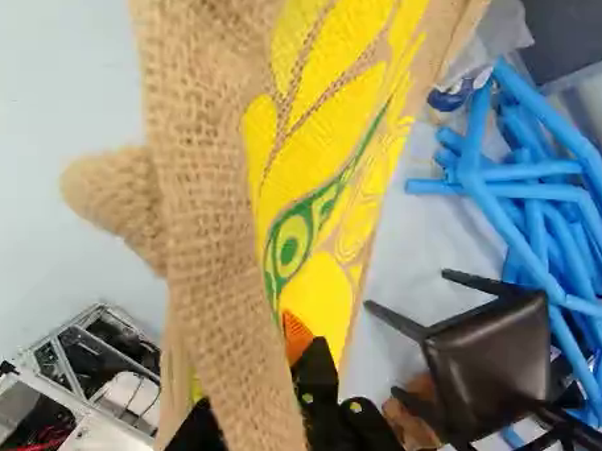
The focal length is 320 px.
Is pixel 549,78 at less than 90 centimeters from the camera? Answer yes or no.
No
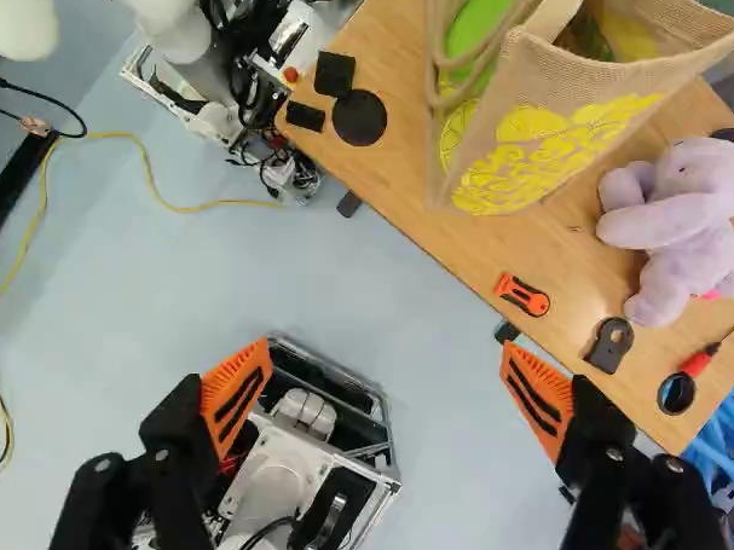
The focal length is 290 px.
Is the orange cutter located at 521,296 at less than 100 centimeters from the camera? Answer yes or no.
Yes
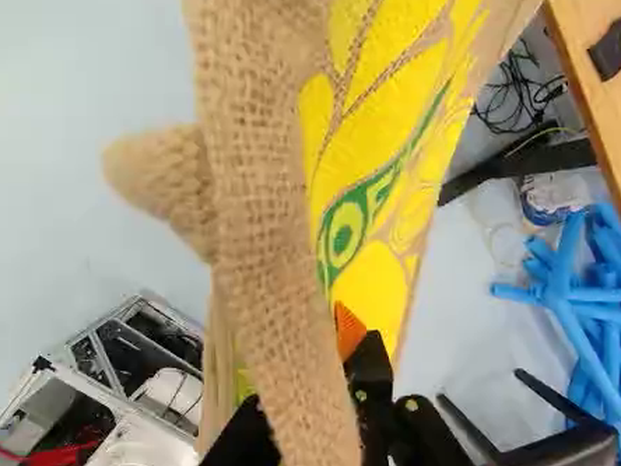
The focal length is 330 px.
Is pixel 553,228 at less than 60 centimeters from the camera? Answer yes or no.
No
